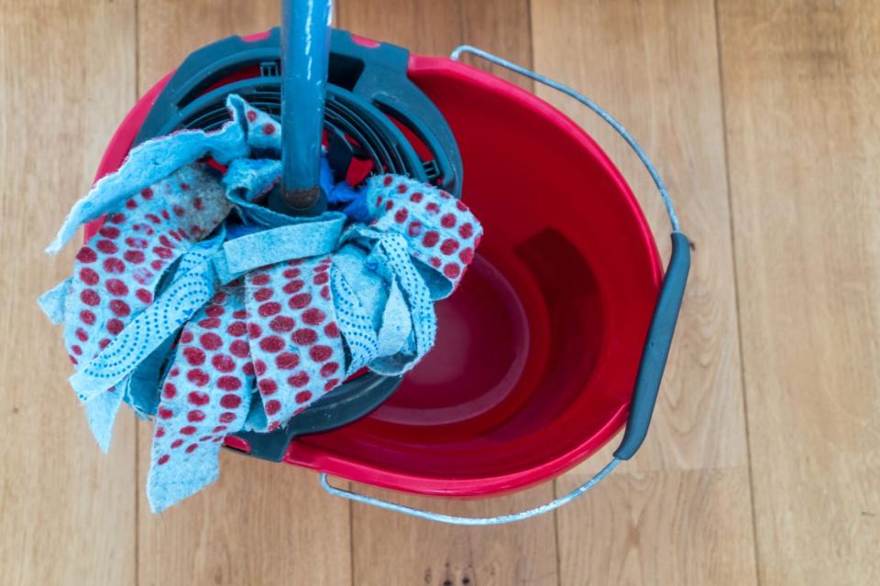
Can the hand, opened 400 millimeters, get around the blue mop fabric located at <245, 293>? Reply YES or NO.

YES.

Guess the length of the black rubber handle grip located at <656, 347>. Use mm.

131 millimeters.

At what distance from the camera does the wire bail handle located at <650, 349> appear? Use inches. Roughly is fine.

28 inches.

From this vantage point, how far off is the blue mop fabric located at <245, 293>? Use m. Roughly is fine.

0.69 meters.

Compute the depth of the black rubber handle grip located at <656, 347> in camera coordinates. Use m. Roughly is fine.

0.70 meters.

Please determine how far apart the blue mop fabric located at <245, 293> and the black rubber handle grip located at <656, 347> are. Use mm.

234 millimeters.

